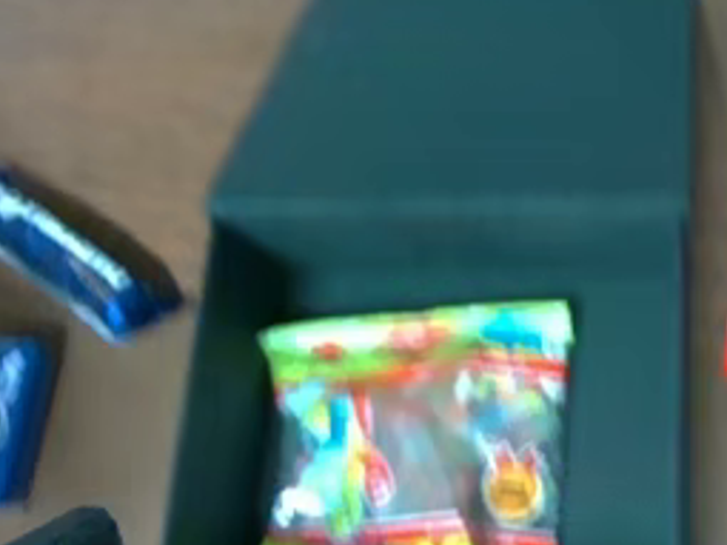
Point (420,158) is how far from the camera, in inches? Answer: 15.3 inches
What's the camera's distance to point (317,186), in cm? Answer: 39.3 centimeters
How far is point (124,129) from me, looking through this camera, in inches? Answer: 21.0 inches
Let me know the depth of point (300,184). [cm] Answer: 39.7 centimeters
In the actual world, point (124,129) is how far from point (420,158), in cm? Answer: 21.1 centimeters
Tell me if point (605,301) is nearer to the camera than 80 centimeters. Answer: Yes
